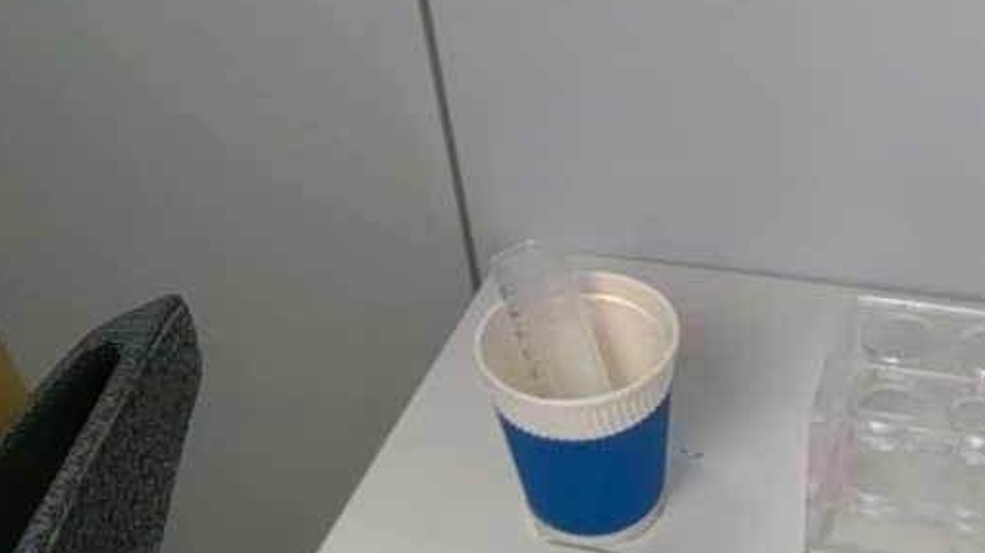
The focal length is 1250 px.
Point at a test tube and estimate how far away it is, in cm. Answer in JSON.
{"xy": [538, 282], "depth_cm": 53.1}
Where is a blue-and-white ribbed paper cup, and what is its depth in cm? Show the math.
Location: (588, 446)
Edges: (507, 439), (670, 383)
Size in pixels = √((670 − 507)² + (439 − 383)²) = 172 px
Actual size ≈ 6.9 cm
Depth = focal length × actual size ÷ size in pixels = 1250 × 6.9 ÷ 172 = 50.1 cm
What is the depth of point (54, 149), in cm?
79.7
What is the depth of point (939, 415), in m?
0.524
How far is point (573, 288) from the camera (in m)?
0.527
